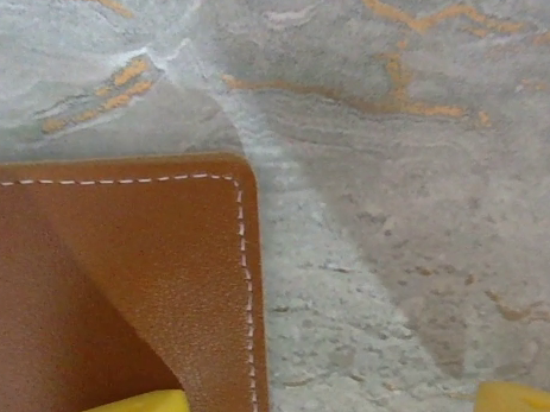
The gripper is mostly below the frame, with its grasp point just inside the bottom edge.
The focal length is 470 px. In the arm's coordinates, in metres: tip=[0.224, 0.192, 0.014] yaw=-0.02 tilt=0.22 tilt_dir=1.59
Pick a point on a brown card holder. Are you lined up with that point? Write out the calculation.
Brown card holder: at (103, 278)
Going straight down, the gripper lands at: (331, 396)
Gap right in the image ≈ -0.042 m
Gap up in the image ≈ 0.028 m
Image right, in the arm's axes = (cos(yaw), sin(yaw)) = (cos(-0.02), sin(-0.02)) = (1.000, -0.020)
Image up, in the arm's axes = (-sin(yaw), cos(yaw)) = (0.020, 1.000)
Move = gap right × image right + gap up × image up = -0.042 × (1.000, -0.020) + 0.028 × (0.020, 1.000) = (-0.041, 0.029) m
Target = tip + move = (0.224, 0.192) + (-0.041, 0.029) = (0.183, 0.221) m
Distance to move = √((-0.041)² + 0.029²) = 0.050 m
Lined up (within 0.02 m)? 0.050 ≥ 0.02, so no
